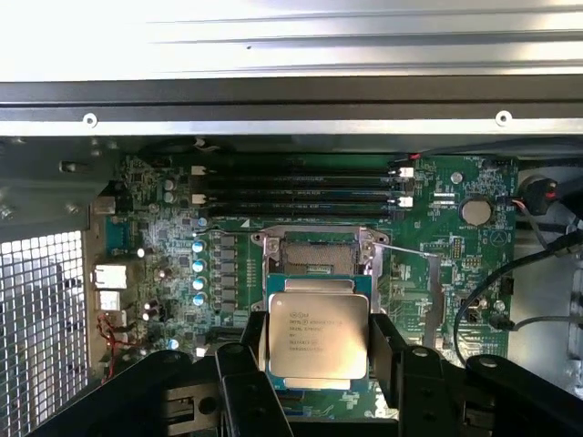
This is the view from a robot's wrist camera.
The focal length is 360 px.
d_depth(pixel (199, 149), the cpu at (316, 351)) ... 11.7 cm
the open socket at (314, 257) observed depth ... 27.0 cm
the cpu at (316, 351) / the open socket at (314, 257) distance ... 13.2 cm
